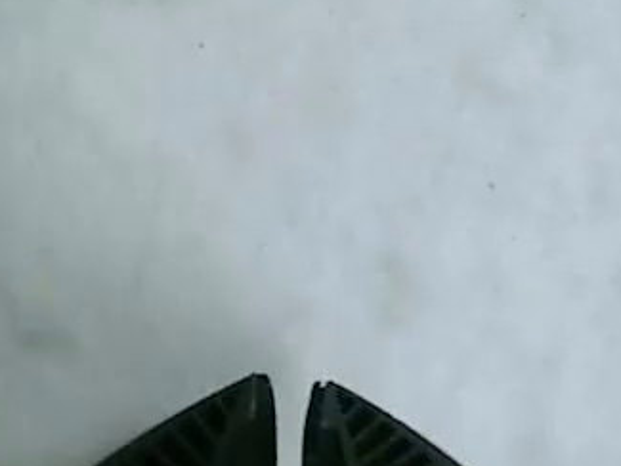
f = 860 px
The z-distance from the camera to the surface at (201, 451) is 0.114 metres.
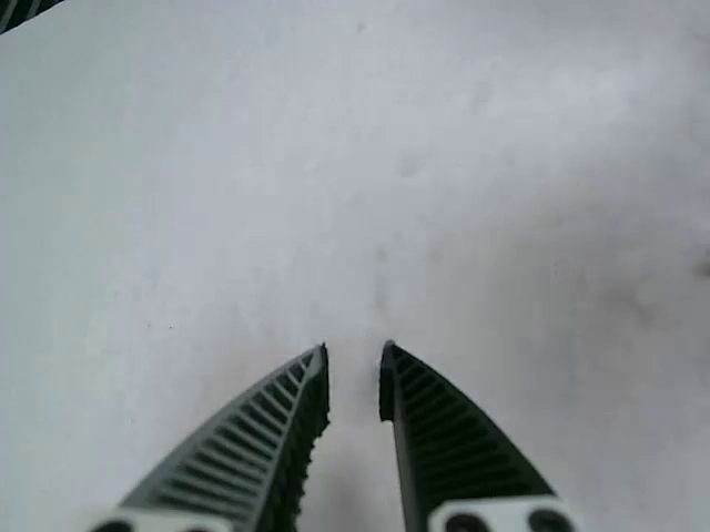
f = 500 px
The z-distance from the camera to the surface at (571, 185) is 0.160 metres.
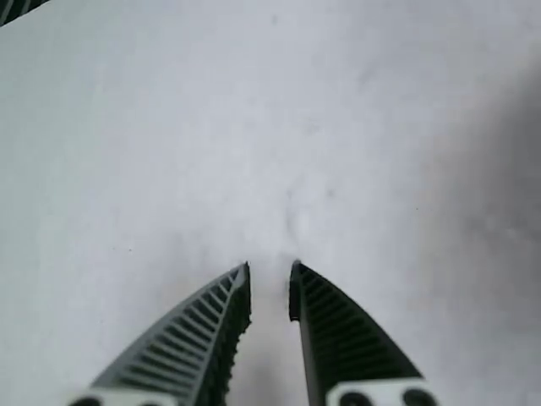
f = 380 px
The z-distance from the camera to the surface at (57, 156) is 0.282 metres.
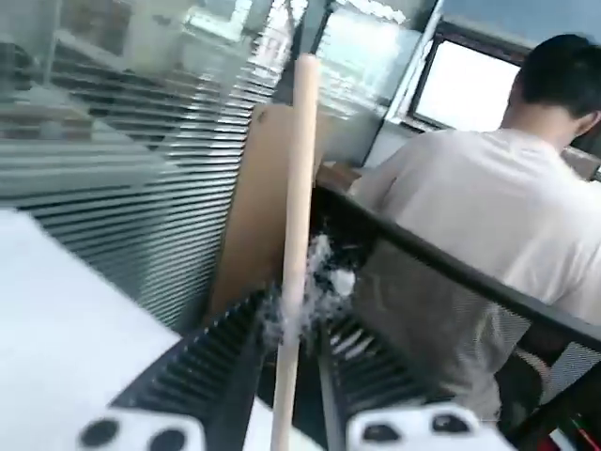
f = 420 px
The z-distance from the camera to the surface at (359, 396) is 0.089 metres.
